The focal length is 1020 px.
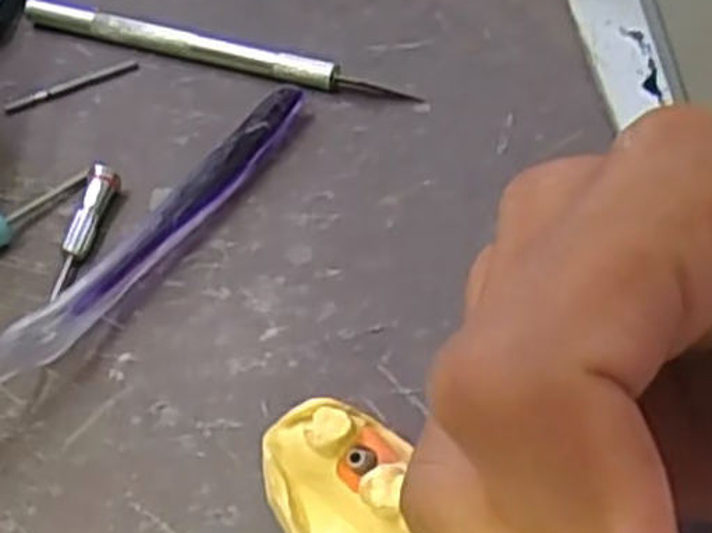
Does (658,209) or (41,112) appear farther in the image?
(41,112)

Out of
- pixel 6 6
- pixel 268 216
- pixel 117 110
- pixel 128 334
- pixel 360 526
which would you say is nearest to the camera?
pixel 360 526

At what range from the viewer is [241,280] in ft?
0.849

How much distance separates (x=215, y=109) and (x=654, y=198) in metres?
0.200

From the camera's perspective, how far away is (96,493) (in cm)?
21.8

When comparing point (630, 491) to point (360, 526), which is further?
point (360, 526)

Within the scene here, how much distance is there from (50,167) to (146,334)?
0.243 feet

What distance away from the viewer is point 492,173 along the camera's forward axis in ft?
0.913

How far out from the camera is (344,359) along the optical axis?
0.239 m

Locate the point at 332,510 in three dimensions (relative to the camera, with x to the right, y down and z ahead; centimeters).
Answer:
(-0.5, 4.8, 19.8)

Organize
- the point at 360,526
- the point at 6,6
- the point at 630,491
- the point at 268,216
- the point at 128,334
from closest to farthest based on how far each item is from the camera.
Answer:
1. the point at 630,491
2. the point at 360,526
3. the point at 128,334
4. the point at 268,216
5. the point at 6,6

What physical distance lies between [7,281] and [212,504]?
0.298ft

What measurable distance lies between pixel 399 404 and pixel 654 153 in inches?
4.48

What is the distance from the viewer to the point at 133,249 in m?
0.259

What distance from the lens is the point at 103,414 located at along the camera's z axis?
23.3 cm

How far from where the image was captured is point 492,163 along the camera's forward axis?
0.282 metres

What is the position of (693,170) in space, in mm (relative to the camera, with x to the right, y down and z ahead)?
(40, -11, 128)

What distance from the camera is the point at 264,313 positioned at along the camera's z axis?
251 millimetres

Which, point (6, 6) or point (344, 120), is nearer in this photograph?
point (344, 120)

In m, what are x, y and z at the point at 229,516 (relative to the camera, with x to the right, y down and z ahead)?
(-0.027, 0.054, 0.214)

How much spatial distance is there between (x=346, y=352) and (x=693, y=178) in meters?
0.125

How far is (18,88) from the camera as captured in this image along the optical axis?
0.317 m
